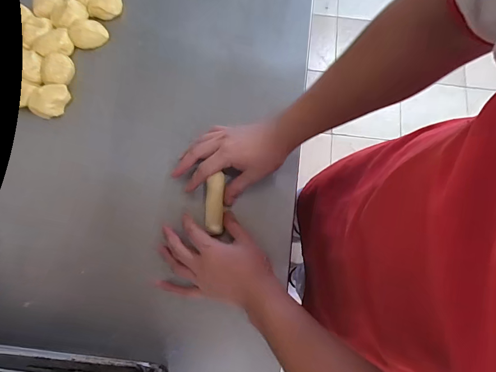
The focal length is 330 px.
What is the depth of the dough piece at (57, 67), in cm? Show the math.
Edges: (40, 70), (75, 70)
Real size ~ 5.7 cm
Apparent size = 75 - 40 = 35 px
Distance = focal length * real size / apparent size = 330 * 5.7 / 35 = 53.7 cm
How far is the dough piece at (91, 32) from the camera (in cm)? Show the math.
Edges: (68, 34), (109, 34)
Real size ~ 6.8 cm
Apparent size = 109 - 68 = 41 px
Distance = focal length * real size / apparent size = 330 * 6.8 / 41 = 54.7 cm
